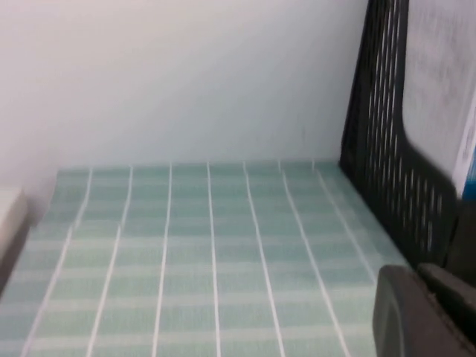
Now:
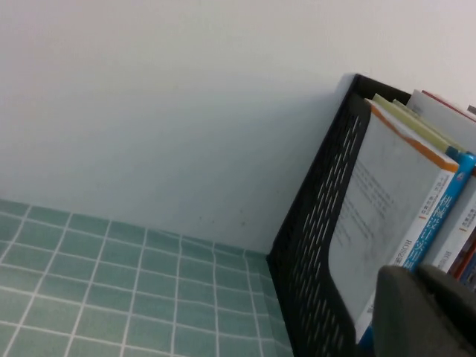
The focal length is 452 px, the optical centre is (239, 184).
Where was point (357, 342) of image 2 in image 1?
[459, 196]
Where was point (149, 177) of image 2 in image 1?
[194, 110]
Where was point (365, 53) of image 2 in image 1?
out of view
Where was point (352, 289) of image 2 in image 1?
[440, 144]
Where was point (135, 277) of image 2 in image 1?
[209, 208]
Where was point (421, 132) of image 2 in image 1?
out of view
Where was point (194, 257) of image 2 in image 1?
[262, 179]
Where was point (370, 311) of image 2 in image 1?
[465, 155]
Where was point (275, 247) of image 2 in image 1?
[344, 147]
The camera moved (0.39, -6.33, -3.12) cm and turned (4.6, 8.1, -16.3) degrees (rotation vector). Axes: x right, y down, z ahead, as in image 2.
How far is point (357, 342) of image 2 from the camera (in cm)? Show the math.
Match in image 1: (459, 196)
Lens distortion: small
Without the rotation = (459, 196) rotated by (-4.6, -8.1, 16.3) degrees = (371, 280)
Shift in y = 280 − 342 = -62 px
Pixels from centre = 280 − 184 = 96 px
Depth = (focal length × move down − pixels from centre × move ahead) / shift = (452 × (-6.33) − 96 × (-3.12)) / (-62) = (-2861.16 − (-299.52)) / (-62) = -2561.64 / (-62) = 41.3 cm
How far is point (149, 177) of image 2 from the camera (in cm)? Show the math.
Match in image 1: (194, 110)
Lens distortion: small
Without the rotation = (194, 110) rotated by (-4.6, -8.1, 16.3) degrees = (148, 126)
Shift in y = 126 − 177 = -51 px
Pixels from centre = 126 − 184 = -58 px
Depth = (focal length × move down − pixels from centre × move ahead) / shift = (452 × (-6.33) − (-58) × (-3.12)) / (-51) = (-2861.16 − 180.96) / (-51) = -3042.12 / (-51) = 59.6 cm
